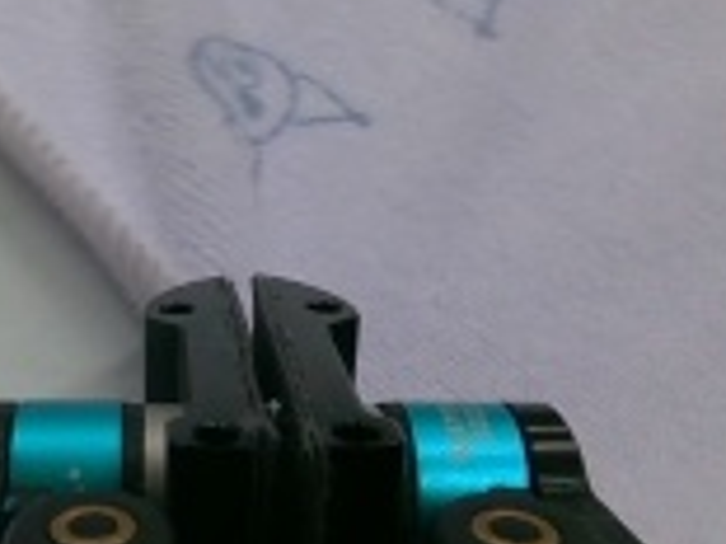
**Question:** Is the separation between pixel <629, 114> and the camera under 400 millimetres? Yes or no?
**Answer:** Yes.

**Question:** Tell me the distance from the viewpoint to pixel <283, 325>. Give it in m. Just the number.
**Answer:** 0.101

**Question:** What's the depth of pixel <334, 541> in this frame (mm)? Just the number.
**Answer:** 80

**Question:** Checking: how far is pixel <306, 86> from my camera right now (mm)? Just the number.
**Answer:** 174

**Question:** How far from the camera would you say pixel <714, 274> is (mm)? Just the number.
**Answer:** 181

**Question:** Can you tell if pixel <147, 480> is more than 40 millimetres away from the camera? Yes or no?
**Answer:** Yes.

